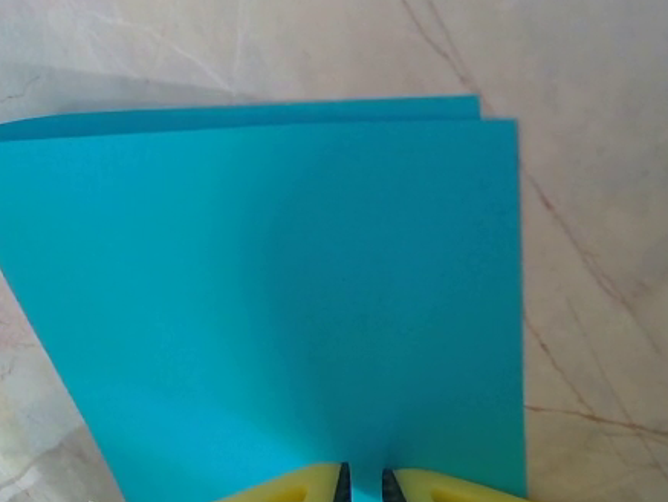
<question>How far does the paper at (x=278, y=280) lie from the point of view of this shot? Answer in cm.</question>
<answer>8.2</answer>
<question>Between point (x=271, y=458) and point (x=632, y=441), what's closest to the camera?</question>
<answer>point (x=632, y=441)</answer>
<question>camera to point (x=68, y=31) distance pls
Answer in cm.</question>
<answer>9.1</answer>
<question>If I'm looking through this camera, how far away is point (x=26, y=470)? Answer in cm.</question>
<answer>21.2</answer>
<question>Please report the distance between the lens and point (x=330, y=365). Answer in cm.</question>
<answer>8.4</answer>
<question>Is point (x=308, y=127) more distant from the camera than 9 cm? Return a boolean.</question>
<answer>False</answer>
